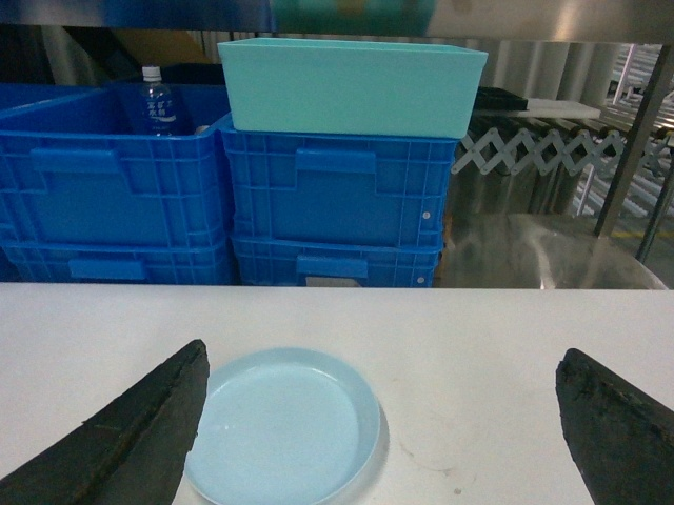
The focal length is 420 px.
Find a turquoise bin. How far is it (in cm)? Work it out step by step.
Location: (353, 85)
Edges: (226, 82), (476, 92)
Size in the image = √((476 - 226)² + (92 - 82)²) = 250 px
Actual size ≈ 30.0 cm
Depth = focal length · actual size / size in the image = 420 · 30.0 / 250 = 50.4 cm
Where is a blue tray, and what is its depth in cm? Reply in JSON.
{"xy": [285, 426], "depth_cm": 39.0}
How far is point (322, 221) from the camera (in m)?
0.60
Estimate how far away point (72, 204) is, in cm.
55.2
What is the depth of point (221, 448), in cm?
36.8
